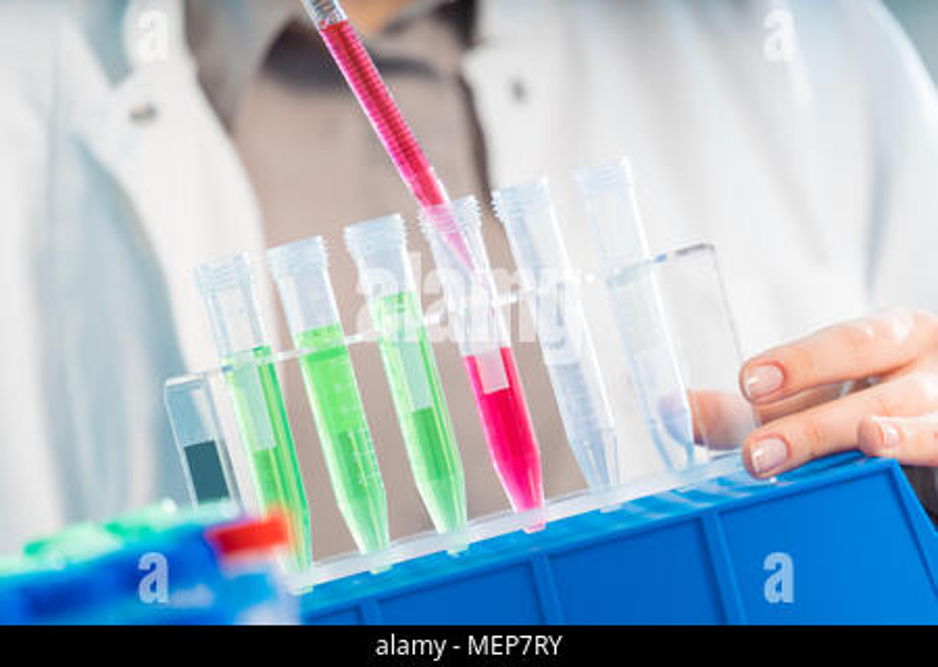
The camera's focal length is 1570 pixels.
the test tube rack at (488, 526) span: 7 inches
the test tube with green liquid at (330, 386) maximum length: 4 inches
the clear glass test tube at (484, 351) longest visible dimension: 4 inches
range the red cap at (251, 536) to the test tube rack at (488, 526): 7 inches
